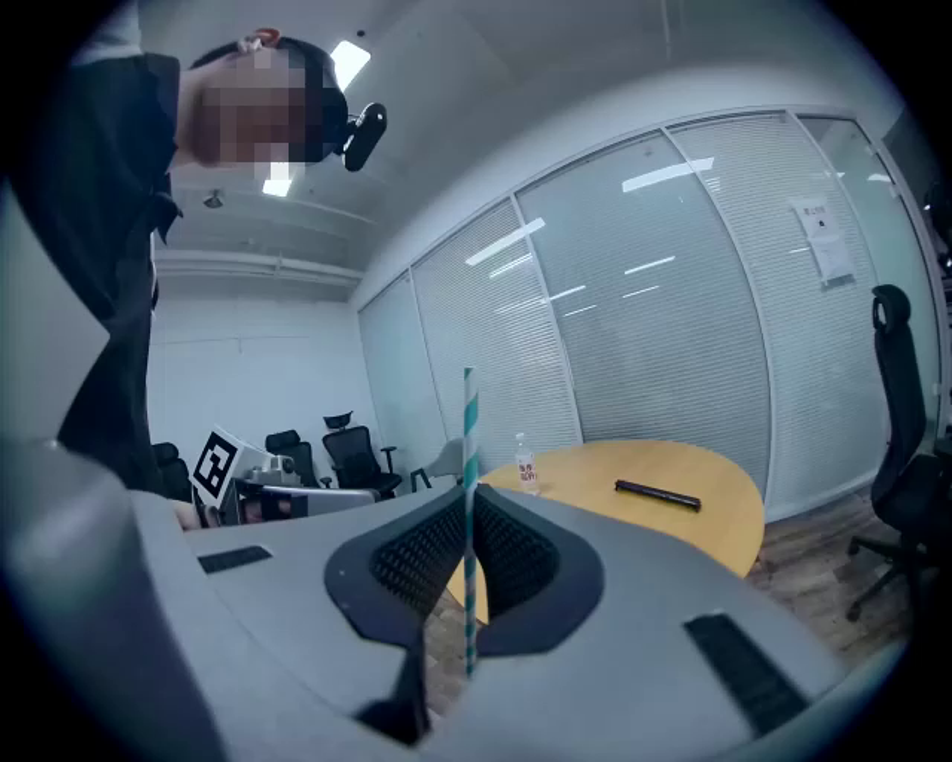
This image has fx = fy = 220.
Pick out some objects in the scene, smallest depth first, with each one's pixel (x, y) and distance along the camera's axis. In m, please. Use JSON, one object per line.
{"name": "clear plastic bottle", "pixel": [525, 462], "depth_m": 0.730}
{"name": "gray chair", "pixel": [448, 462], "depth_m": 1.664}
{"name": "black office chair", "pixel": [287, 442], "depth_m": 1.791}
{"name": "black office chair", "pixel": [354, 463], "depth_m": 2.127}

